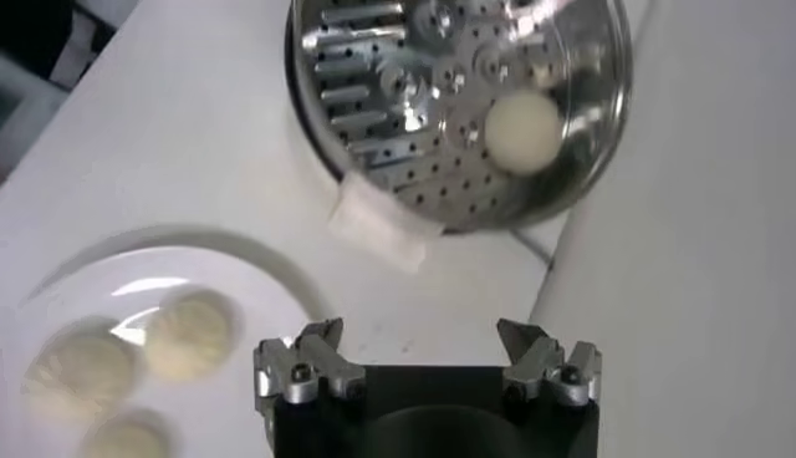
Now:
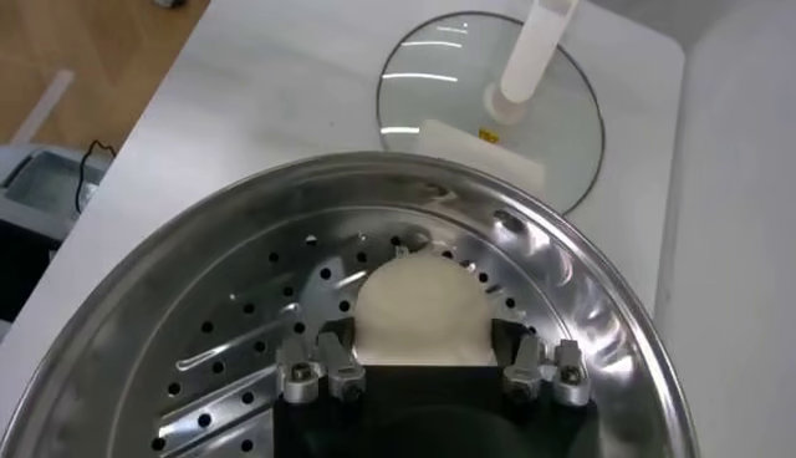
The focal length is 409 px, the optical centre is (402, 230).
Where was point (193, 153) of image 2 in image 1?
out of view
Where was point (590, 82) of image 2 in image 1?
out of view
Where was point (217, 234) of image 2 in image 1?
out of view
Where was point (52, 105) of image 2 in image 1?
out of view
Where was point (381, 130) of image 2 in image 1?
out of view
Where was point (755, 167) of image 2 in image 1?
[695, 20]
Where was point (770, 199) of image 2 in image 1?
[698, 38]
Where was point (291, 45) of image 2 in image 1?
out of view
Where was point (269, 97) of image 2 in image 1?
out of view
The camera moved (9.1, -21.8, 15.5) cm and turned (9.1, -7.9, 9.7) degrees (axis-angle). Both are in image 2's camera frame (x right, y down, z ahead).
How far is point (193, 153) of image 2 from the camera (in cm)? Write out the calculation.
In image 1: out of view, so can't triangulate
Depth ≈ 41.8 cm
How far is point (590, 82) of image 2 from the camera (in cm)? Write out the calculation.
In image 1: out of view, so can't triangulate
Depth ≈ 52.1 cm
